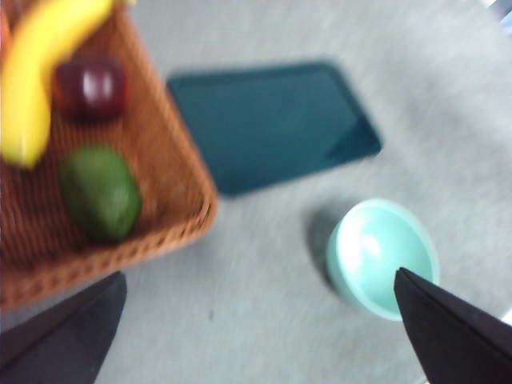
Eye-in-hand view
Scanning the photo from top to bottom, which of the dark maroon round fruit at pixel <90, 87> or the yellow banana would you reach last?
the dark maroon round fruit

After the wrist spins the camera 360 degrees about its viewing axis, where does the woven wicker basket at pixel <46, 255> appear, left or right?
left

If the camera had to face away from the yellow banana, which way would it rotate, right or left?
right

